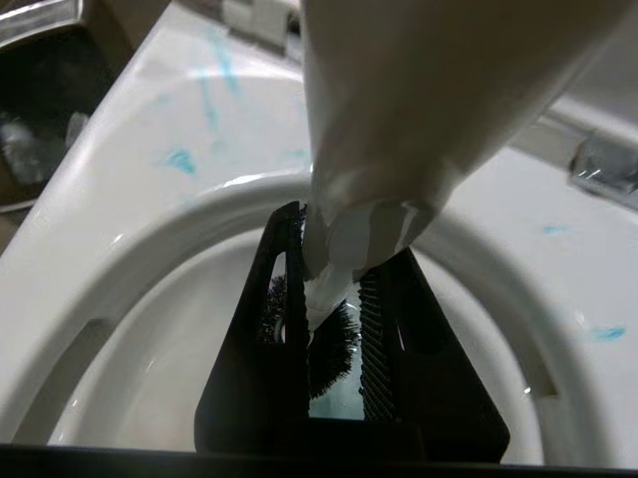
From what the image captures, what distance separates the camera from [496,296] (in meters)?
0.26

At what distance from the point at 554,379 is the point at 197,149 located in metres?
0.24

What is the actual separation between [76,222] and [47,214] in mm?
18

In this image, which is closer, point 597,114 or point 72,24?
point 597,114

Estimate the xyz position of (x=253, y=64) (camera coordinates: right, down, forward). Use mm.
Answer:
(-40, -104, 253)

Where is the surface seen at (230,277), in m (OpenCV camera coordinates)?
(-0.064, 0.027, 0.303)

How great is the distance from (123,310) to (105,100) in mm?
129

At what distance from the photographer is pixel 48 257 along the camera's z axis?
0.22 metres

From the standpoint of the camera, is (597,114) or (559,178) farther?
(559,178)

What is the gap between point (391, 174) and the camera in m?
0.07

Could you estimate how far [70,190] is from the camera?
228 mm

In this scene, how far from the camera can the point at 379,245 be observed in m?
0.09

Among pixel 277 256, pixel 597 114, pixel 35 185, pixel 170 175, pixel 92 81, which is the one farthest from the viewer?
pixel 92 81

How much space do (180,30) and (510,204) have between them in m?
0.22

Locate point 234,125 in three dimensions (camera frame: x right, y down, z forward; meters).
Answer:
(-0.049, -0.066, 0.244)

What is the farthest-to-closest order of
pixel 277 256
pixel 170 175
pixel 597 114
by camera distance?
pixel 170 175 > pixel 597 114 > pixel 277 256

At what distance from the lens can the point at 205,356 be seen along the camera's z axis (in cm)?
32.7

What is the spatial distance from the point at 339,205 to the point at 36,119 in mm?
508

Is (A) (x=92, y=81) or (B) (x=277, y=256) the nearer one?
(B) (x=277, y=256)

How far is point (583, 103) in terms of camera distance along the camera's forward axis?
0.664 ft

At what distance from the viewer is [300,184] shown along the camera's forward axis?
0.800ft

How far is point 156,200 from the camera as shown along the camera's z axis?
0.751 ft

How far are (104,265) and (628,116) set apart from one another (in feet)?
0.85
